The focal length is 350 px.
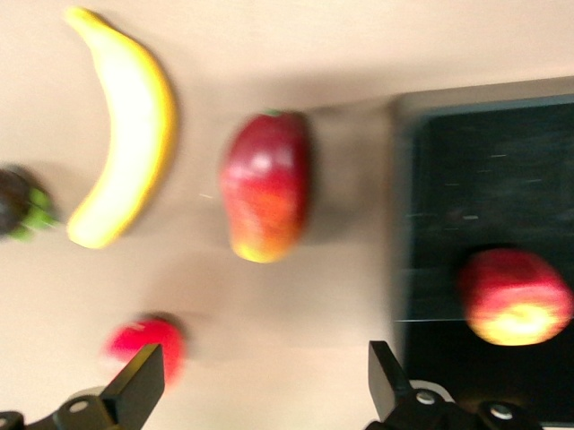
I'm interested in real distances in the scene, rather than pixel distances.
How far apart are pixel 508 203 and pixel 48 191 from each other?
39.5cm

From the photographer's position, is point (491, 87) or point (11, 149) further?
point (11, 149)

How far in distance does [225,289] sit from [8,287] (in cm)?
24.5

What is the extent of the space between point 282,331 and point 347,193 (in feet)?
0.561

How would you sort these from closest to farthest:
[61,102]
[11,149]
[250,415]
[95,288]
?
[61,102]
[11,149]
[95,288]
[250,415]

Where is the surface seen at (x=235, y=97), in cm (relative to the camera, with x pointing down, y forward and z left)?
(-9.1, 25.8, 4.0)

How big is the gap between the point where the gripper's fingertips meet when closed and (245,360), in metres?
0.255

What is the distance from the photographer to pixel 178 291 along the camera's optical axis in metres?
0.355

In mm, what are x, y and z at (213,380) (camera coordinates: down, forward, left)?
(195, 418, 92)

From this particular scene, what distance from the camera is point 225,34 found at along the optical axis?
23.8cm

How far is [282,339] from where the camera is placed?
37.3 centimetres

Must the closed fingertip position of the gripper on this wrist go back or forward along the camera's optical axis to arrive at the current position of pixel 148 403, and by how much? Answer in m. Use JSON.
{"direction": "back", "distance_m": 0.029}

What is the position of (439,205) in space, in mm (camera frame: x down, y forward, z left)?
(-11, 280, -121)

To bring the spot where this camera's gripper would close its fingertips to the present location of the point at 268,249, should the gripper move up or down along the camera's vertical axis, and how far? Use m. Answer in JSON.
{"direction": "up", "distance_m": 0.039}

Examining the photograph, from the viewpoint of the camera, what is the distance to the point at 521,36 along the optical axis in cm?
22.1

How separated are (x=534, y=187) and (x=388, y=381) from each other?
8.99 inches

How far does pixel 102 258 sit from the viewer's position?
34.5cm

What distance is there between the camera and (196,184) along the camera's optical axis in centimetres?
29.6

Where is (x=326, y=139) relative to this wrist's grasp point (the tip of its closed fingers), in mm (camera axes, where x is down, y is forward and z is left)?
(-123, 102, -38)

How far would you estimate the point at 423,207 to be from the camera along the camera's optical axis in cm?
28.2

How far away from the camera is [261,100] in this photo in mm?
257

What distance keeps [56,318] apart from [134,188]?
9.02 inches

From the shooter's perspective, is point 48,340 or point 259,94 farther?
point 48,340

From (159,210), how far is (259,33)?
0.565 ft

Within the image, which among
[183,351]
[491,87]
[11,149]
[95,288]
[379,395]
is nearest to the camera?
[379,395]

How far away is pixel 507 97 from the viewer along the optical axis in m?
0.238

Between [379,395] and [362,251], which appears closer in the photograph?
[379,395]
